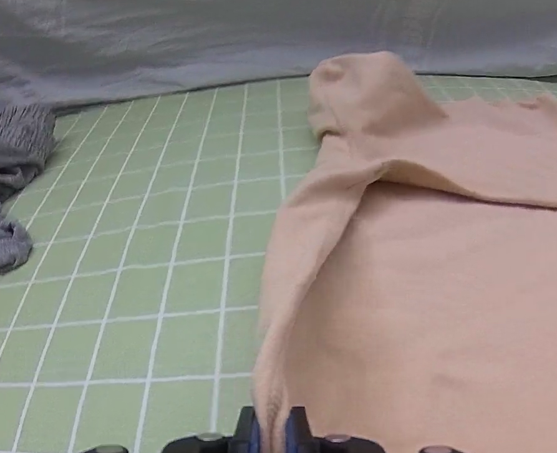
camera proximity the spot at (272, 144) vs the spot at (50, 22): spot at (272, 144)
the spot at (121, 393) depth value (cm): 22.8
depth at the spot at (77, 120) (cm): 57.6
